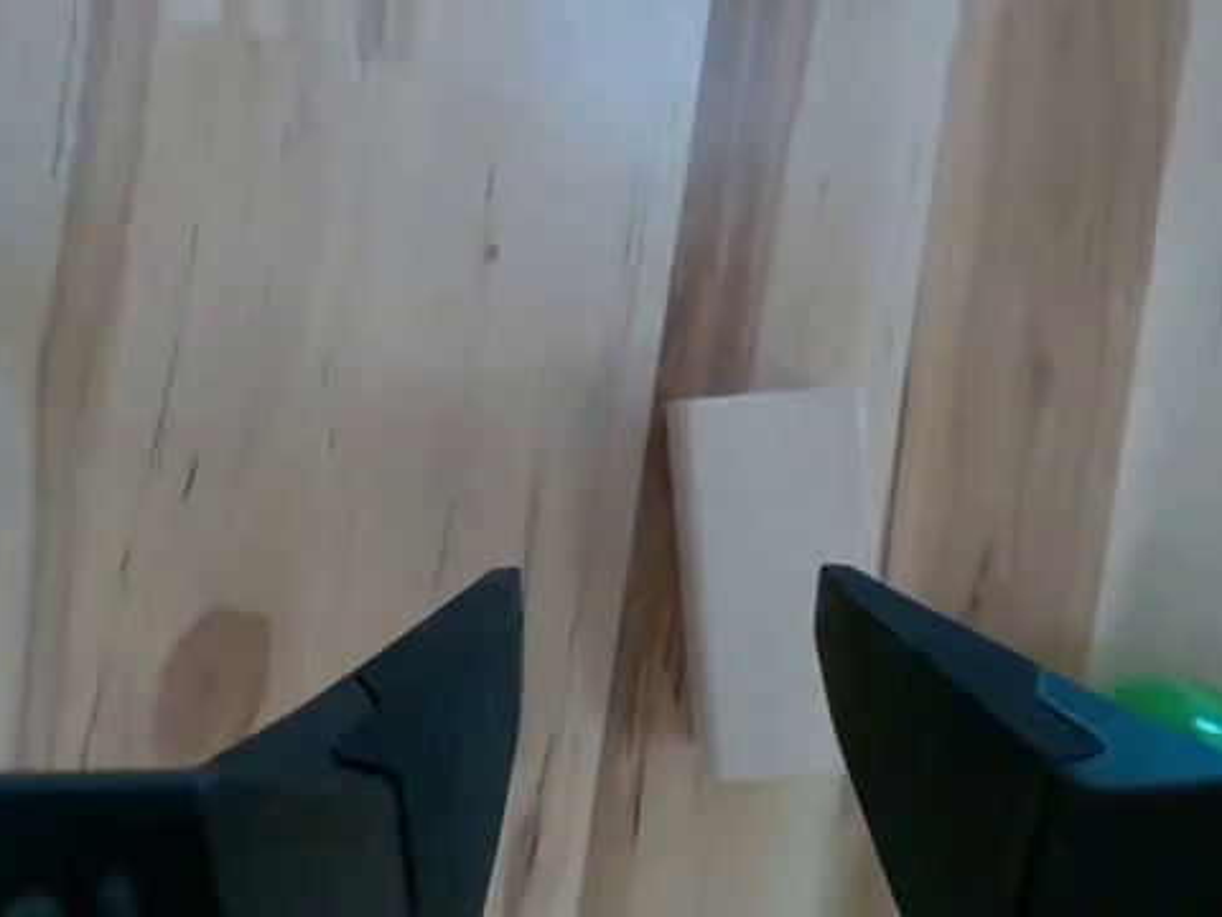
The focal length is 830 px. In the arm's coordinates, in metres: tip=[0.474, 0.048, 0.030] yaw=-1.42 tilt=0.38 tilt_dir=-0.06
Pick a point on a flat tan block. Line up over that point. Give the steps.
Flat tan block: pixel (772, 574)
Where the gripper would land: (642, 570)
Gap right in the image ~ 0.018 m
Gap up in the image ~ 0.000 m
Image right, in the arm's axes = (cos(yaw), sin(yaw)) = (cos(-1.42), sin(-1.42)) = (0.150, -0.989)
Image up, in the arm's axes = (-sin(yaw), cos(yaw)) = (0.989, 0.150)
Move = gap right * image right + gap up * image up = 0.018 * (0.150, -0.989) + 0.000 * (0.989, 0.150) = (0.003, -0.018) m
Goal = tip + move = (0.474, 0.048) + (0.003, -0.018) = (0.477, 0.030) m
Length of the move = sqrt(0.003**2 + (-0.018)**2) = 0.018 m
Lined up before the move (within 0.02 m)? 0.018 < 0.02, so yes
